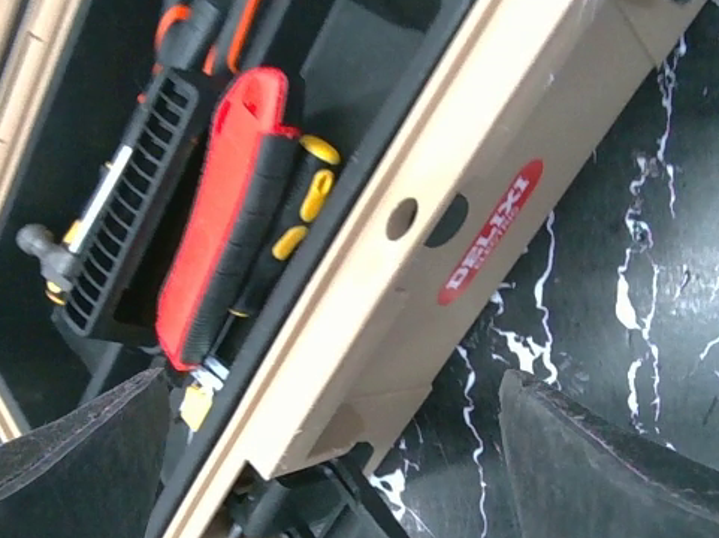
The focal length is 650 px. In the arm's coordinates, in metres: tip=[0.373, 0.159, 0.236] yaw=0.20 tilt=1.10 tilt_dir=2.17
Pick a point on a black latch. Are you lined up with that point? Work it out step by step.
Black latch: at (335, 535)
Where the gripper would land if it went straight down: (606, 367)
Offset right in the image ≈ -0.074 m
Offset up in the image ≈ -0.066 m
Image right, in the arm's axes = (cos(yaw), sin(yaw)) = (cos(0.20), sin(0.20)) = (0.980, 0.199)
Image up, in the arm's axes = (-sin(yaw), cos(yaw)) = (-0.199, 0.980)
Move = offset right · image right + offset up · image up = -0.074 · (0.980, 0.199) + (-0.066) · (-0.199, 0.980) = (-0.059, -0.079) m
Target = tip + move = (0.373, 0.159) + (-0.059, -0.079) = (0.314, 0.080) m
Distance to move = √((-0.059)² + (-0.079)²) = 0.099 m
Lined up (within 0.02 m)? 0.099 ≥ 0.02, so no
